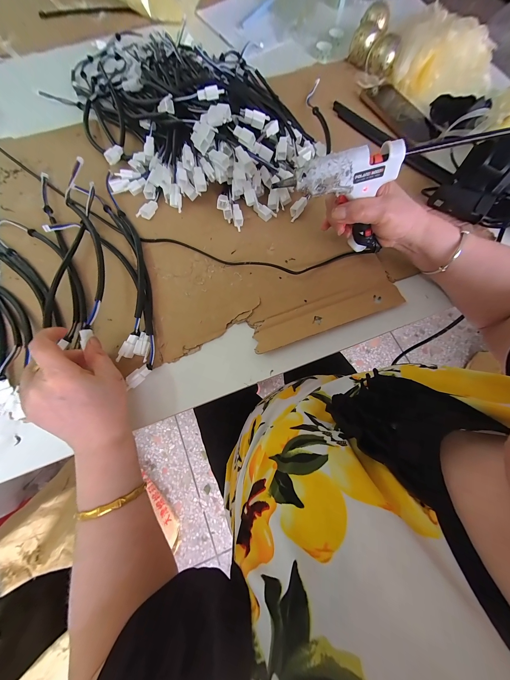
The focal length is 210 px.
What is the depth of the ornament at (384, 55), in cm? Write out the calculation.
Edges: (391, 32), (374, 76)
Actual size ≈ 8.9 cm
Size in the image = √((391 − 374)² + (76 − 32)²) = 47 px
Distance from the camera = focal length × actual size / size in the image = 210 × 8.9 / 47 = 39.8 cm
